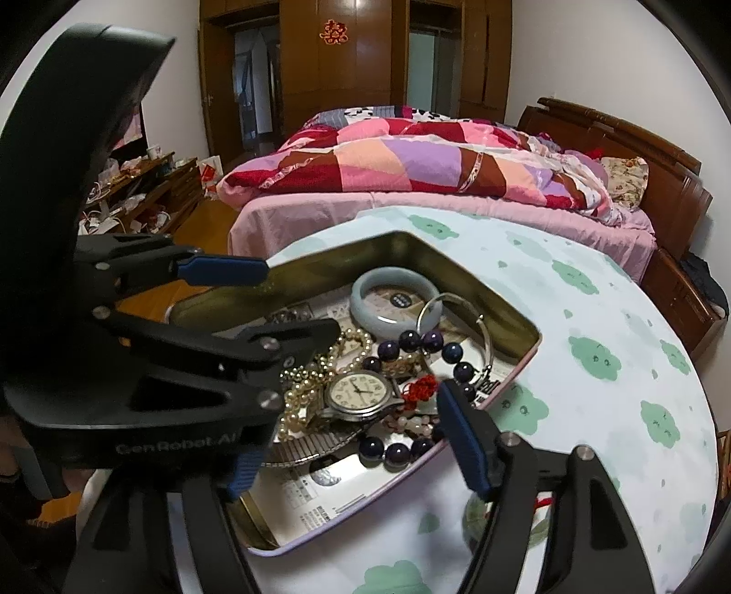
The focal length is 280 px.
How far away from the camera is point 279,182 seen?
745mm

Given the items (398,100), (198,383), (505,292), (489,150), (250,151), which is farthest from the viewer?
(250,151)

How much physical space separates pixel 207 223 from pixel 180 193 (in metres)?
0.356

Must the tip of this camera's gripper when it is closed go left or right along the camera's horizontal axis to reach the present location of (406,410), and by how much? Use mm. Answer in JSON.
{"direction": "right", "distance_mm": 27}

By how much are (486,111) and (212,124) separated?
3146mm

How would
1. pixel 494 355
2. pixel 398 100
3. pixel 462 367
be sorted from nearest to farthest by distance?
pixel 462 367
pixel 494 355
pixel 398 100

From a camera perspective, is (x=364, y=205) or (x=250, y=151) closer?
(x=364, y=205)

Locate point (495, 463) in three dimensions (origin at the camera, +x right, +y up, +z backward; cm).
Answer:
(3.9, -4.3, -6.4)

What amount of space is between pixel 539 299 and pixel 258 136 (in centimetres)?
483.1

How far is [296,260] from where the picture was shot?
186 millimetres

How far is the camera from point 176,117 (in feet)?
5.586

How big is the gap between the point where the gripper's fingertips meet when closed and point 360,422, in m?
0.020

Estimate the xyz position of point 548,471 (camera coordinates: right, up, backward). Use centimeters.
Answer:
(5.4, -4.5, -5.6)

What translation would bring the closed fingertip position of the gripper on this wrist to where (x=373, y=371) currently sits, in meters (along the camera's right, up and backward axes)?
(0.009, 0.002, -0.033)

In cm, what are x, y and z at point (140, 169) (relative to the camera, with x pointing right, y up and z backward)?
(-124.9, 82.4, -110.0)

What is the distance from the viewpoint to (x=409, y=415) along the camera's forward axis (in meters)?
0.152

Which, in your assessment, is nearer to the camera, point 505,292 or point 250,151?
point 505,292

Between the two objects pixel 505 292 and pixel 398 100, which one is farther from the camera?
pixel 398 100

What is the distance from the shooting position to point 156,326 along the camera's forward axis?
7.4 centimetres

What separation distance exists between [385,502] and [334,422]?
2.06 inches

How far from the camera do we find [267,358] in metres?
0.088

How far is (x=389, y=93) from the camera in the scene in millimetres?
2350

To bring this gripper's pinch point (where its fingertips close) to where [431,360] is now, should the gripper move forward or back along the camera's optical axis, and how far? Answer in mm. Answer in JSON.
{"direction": "forward", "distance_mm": 59}

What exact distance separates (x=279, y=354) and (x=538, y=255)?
0.321 meters

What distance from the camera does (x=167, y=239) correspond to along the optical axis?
0.443ft

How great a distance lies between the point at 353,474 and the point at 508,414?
10.7cm

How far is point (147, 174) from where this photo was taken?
130.3 centimetres
